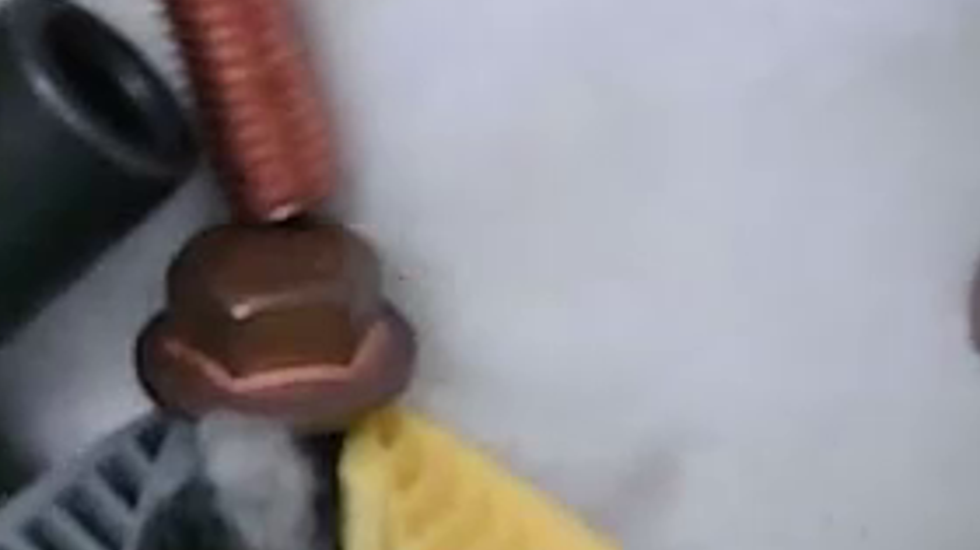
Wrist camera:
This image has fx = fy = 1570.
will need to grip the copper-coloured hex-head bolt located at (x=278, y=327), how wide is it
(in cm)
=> 2.0 cm
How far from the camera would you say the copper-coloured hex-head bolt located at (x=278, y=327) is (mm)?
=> 113 mm
